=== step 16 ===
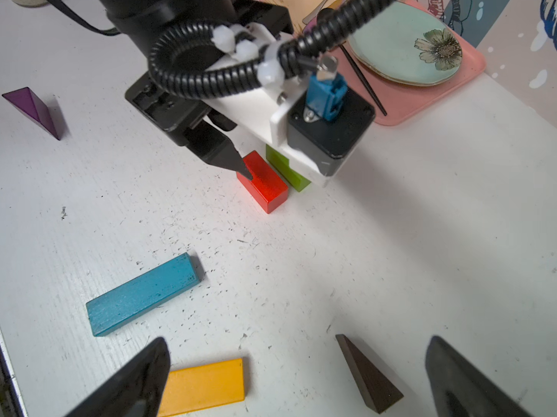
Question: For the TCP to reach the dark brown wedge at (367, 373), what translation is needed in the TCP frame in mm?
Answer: right 56 millimeters / down 128 millimeters / forward 72 millimeters

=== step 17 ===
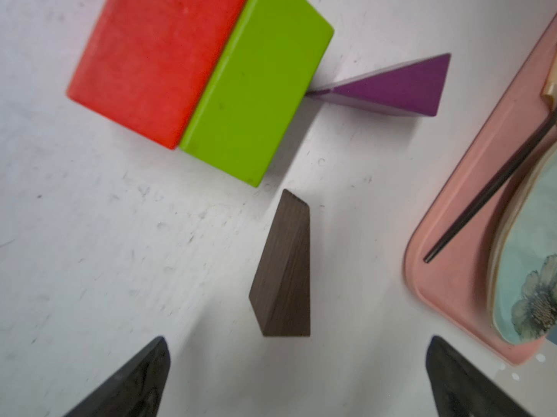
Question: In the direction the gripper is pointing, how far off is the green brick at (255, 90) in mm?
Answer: 30 millimeters

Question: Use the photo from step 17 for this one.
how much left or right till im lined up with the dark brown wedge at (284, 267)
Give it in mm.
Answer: left 7 millimeters

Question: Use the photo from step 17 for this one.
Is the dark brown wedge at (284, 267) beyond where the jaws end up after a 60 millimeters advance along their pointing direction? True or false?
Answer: false

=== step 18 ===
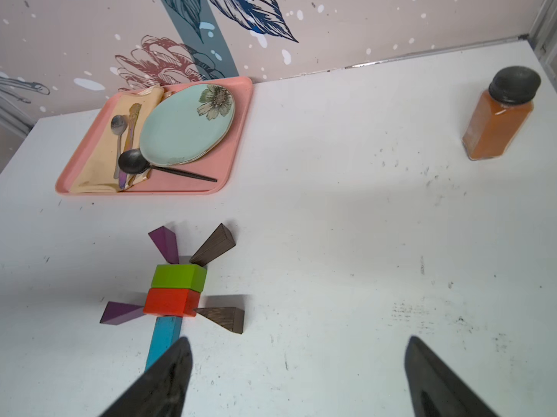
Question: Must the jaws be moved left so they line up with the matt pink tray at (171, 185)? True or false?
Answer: true

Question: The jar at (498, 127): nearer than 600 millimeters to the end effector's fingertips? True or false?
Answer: true

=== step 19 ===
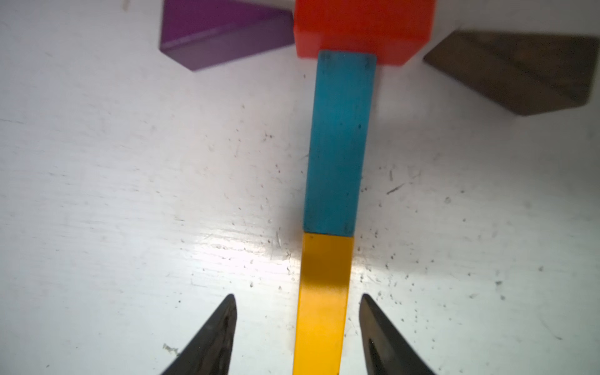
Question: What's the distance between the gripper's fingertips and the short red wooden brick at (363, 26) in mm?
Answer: 118 millimeters

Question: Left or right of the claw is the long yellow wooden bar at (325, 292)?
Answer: right

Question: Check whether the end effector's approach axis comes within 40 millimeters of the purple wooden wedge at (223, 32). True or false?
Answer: false

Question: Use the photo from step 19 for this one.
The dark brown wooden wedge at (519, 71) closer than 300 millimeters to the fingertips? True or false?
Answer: true

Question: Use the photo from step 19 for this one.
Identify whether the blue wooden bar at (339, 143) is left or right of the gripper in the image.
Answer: right

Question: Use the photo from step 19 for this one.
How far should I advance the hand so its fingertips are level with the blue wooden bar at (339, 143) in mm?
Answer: 48 millimeters

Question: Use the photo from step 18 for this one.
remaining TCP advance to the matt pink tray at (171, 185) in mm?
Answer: 359 millimeters

